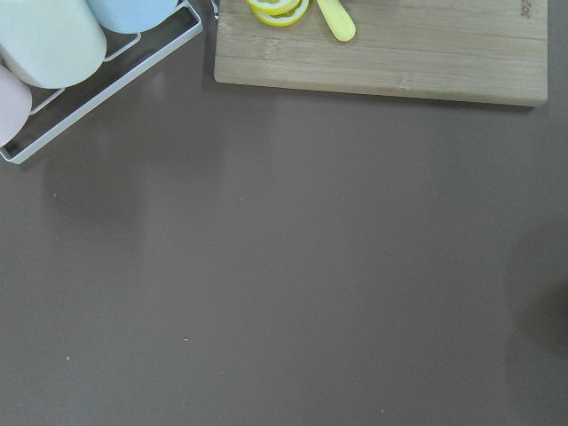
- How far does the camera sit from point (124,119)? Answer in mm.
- Its depth is about 404 mm.
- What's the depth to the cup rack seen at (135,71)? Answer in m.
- About 0.402 m from the camera.
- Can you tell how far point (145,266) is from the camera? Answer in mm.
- Somewhere near 393 mm.
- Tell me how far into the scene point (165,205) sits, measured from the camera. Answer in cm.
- The depth is 39.8 cm.
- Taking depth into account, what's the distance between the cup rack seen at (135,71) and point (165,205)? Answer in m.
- Straight line: 0.134 m.
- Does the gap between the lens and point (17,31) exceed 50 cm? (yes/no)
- No.
